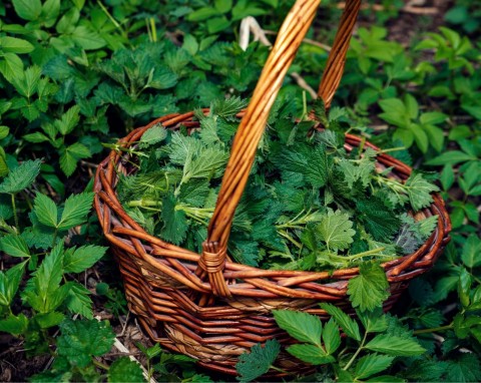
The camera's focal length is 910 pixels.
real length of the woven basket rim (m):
0.368
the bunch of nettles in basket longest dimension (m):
0.362
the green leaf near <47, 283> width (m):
0.039
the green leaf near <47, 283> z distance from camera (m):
0.962
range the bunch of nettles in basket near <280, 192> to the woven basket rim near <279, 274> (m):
0.151
